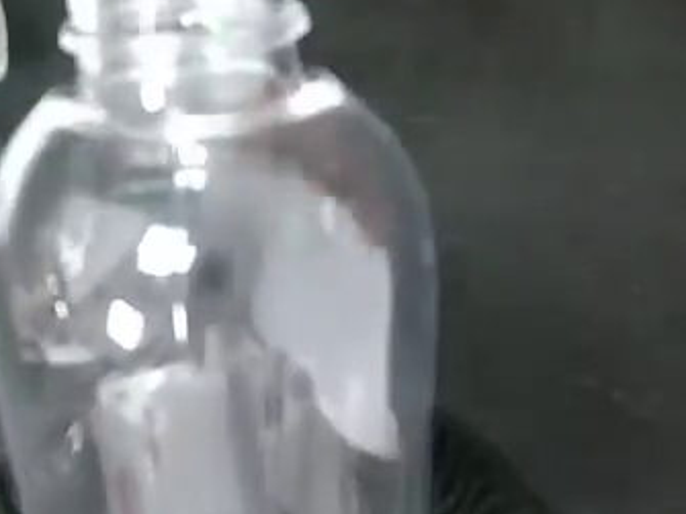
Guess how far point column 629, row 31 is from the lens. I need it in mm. around 112 millimetres
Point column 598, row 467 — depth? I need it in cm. around 13.1 centimetres
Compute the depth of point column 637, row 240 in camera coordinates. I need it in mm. around 120 millimetres
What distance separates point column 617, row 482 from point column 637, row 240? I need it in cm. around 3.6 centimetres
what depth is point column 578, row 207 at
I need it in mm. around 118 millimetres
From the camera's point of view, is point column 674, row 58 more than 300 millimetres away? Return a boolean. false
